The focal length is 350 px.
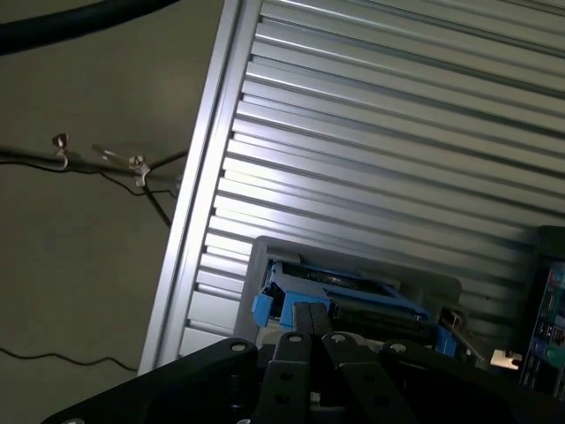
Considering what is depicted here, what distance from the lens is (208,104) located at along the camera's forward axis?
353 millimetres

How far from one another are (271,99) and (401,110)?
0.133 meters

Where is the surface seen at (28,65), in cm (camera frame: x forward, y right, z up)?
(119.7, -88.4, 52.3)

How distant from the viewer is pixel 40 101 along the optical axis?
3.931ft

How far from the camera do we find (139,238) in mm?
1194

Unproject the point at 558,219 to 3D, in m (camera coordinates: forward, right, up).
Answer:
(0.357, 0.287, -0.004)

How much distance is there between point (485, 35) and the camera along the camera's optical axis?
0.351m

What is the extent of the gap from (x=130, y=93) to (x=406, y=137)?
3.650ft

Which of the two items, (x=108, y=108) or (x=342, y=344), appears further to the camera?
(x=108, y=108)

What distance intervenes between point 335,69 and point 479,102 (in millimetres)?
152

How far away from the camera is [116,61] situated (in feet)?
3.902

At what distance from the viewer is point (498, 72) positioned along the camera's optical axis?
35.2cm

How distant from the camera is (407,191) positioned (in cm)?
35.6

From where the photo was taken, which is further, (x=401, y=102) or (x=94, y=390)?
(x=94, y=390)

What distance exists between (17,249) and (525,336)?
1468 millimetres

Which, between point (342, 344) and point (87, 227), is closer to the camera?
point (342, 344)

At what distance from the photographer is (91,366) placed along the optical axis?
1213 mm

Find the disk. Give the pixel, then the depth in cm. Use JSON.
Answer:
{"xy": [344, 297], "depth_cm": 23.3}
